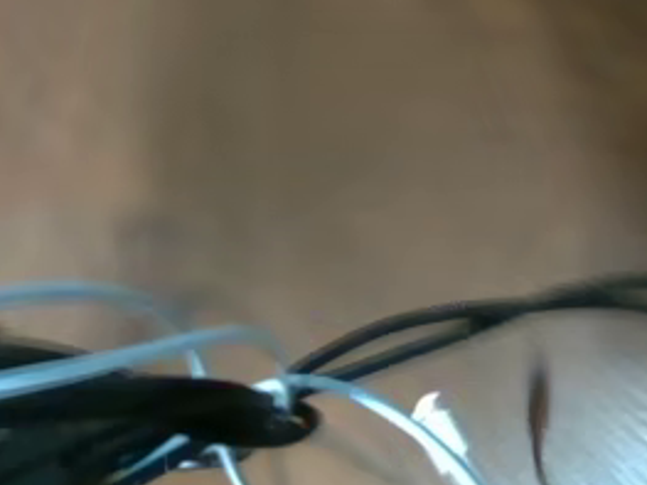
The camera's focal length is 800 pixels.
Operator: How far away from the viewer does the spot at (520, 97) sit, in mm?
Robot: 307
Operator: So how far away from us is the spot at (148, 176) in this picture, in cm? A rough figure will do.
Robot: 53
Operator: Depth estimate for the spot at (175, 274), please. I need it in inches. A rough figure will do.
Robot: 19
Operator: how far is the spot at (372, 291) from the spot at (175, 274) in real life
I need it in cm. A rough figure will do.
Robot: 17
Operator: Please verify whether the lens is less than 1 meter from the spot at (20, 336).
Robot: yes
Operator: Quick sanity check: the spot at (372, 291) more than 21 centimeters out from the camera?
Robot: yes
